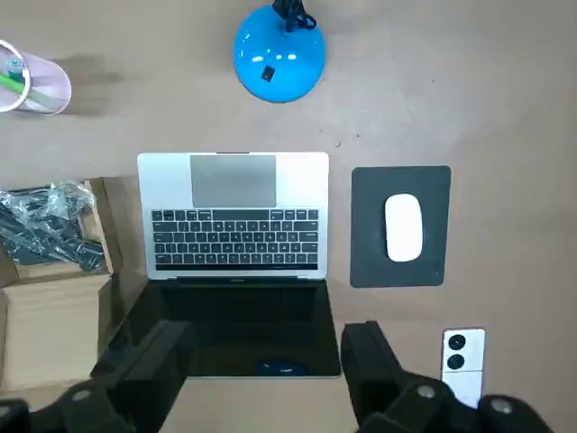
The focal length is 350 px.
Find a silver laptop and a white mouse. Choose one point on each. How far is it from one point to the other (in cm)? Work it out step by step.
Silver laptop: pixel (231, 216), depth ≈ 57.4 cm
White mouse: pixel (403, 220), depth ≈ 56.1 cm
Difference across the image ≈ 27.9 cm
Depth difference = 57.4 - 56.1 = 1.3 cm
Straight-line distance = √(difference across the image² + depth difference²) = √(27.9² + 1.3²) = 27.9 cm
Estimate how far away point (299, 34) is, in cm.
51.1
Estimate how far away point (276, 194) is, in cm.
56.8
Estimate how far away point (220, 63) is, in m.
0.531
